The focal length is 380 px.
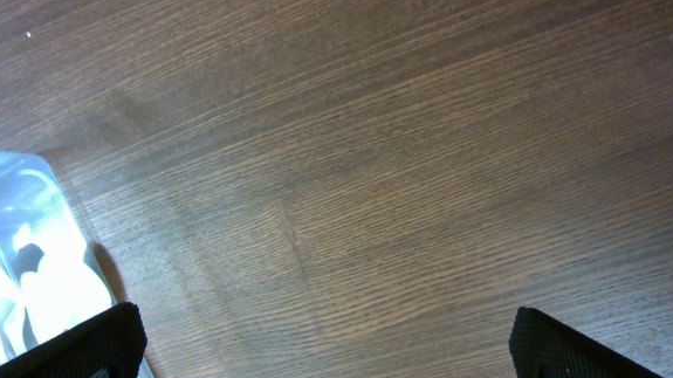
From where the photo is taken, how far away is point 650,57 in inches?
8.61

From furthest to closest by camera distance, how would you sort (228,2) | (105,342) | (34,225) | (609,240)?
(34,225), (228,2), (609,240), (105,342)

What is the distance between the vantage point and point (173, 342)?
0.259 m

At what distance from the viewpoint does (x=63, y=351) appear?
6.7 cm

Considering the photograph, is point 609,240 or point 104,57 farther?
point 104,57

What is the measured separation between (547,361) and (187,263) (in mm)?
228

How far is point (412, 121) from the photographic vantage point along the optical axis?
235 millimetres

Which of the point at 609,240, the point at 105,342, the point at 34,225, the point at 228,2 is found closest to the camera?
the point at 105,342

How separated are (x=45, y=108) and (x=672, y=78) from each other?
404 mm

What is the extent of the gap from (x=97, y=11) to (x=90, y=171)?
0.113 m

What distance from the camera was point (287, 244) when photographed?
24.7 cm

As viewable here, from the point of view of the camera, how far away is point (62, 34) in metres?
0.262

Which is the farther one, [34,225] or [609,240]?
[34,225]

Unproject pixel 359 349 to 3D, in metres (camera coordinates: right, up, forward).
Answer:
(0.015, -0.103, 0.244)

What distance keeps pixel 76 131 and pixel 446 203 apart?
0.259 meters

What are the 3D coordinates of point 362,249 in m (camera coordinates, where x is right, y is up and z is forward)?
(0.016, -0.038, 0.242)

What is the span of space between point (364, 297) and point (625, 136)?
0.181 meters

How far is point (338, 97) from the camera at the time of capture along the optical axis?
240 mm

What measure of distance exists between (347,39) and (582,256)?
0.193 m

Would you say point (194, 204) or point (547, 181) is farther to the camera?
point (194, 204)

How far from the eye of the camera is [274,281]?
249 mm

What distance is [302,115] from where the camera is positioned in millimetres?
243

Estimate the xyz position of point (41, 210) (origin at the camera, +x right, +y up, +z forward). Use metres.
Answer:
(-0.213, -0.015, 0.266)
